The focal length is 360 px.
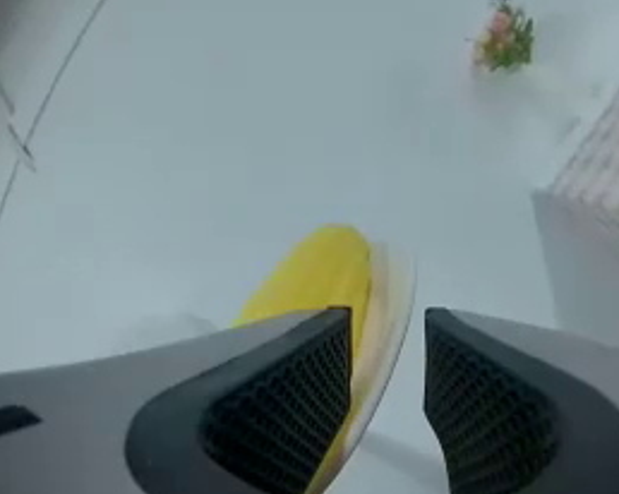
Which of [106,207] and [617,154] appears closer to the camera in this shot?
[617,154]

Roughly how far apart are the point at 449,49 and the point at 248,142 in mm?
561

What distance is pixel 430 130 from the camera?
0.780 metres

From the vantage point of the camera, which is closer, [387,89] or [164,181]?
[387,89]

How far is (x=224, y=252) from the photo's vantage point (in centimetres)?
102.7

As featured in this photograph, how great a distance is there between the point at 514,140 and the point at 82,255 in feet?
4.423

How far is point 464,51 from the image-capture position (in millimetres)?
697

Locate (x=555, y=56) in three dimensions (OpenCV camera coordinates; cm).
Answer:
(57.2, -42.0, 63.0)

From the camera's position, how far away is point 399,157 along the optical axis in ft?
2.688

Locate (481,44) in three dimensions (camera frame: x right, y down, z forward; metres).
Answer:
(0.343, -0.401, 0.594)

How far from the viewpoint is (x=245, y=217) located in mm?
978

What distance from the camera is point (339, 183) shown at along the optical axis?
879 millimetres

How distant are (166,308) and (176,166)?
425 millimetres

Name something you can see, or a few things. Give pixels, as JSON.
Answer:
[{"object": "corn", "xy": [305, 276]}]

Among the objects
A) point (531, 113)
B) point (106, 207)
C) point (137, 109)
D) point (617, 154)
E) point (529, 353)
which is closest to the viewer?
point (529, 353)

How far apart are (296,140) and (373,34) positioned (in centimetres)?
32.5

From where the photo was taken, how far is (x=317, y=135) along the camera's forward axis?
0.860 meters

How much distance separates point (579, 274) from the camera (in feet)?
2.579
